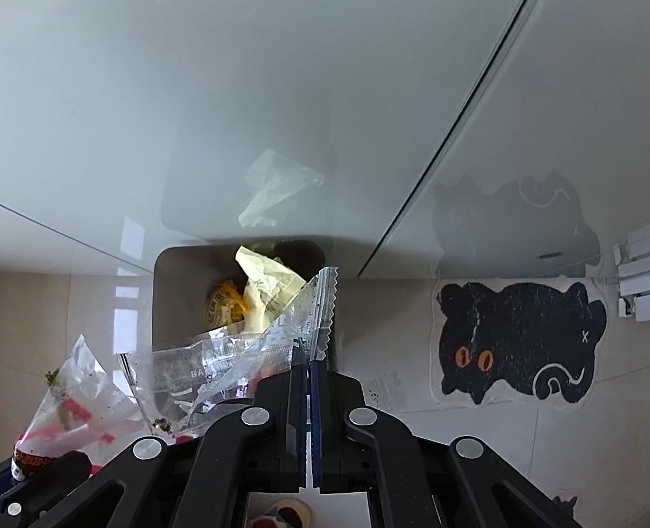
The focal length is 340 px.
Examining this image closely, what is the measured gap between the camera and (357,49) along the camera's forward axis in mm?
109

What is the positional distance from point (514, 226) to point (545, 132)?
0.628 ft

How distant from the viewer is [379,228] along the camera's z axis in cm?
33.3

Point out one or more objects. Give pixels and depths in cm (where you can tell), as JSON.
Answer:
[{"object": "clear plastic bag", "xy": [219, 362]}, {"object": "black cat floor mat", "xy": [520, 339], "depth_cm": 70.0}, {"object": "bin", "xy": [167, 301], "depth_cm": 35.4}]

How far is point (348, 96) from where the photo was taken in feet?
0.45

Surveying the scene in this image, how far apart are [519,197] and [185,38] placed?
0.847 feet

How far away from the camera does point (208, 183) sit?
0.22 metres

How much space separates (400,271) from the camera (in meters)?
0.57

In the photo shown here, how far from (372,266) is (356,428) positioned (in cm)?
46.0

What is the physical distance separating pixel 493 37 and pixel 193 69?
0.380ft

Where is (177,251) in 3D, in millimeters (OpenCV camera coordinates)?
(-167, -14, 365)

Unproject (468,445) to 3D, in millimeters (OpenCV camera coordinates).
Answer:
(34, 41, 66)

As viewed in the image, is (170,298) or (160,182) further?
(170,298)

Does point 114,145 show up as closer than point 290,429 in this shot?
No

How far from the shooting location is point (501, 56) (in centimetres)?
10.3

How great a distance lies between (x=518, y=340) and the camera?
70.0 cm

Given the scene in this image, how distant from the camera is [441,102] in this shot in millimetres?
139

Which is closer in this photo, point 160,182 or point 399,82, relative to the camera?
point 399,82
